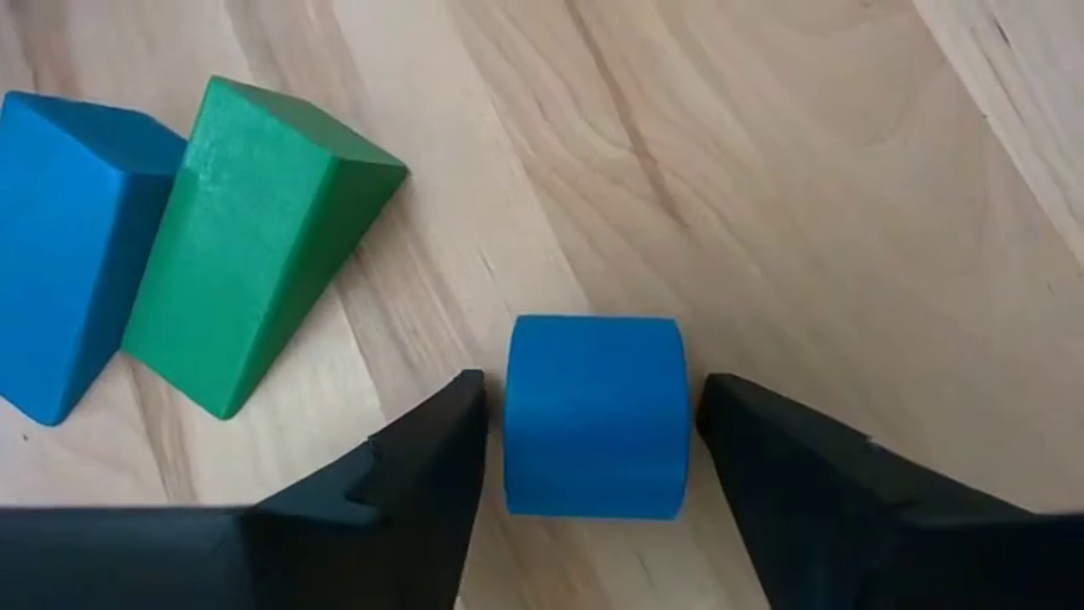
Is the blue round-topped block located at (597, 415) too wide to fit in a gripper that opens to 50 mm?
(a) No
(b) Yes
(a) No
Picture-wise, is the blue wedge located at (77, 246) up or down from the blue round-topped block located at (597, 415)?
(a) up
(b) down
(a) up
In the picture, would the blue round-topped block located at (597, 415) be moved right or left to get to the green wedge located at (254, 239)?
(a) right
(b) left
(b) left
The green wedge located at (254, 239) stays put; if you carried the blue wedge located at (77, 246) there, would you move it right or left across the image?
(a) right
(b) left
(a) right
To get the blue round-topped block located at (597, 415) to the green wedge located at (254, 239), which way does it have to go in the frame: down or up?
(a) up
(b) down
(a) up
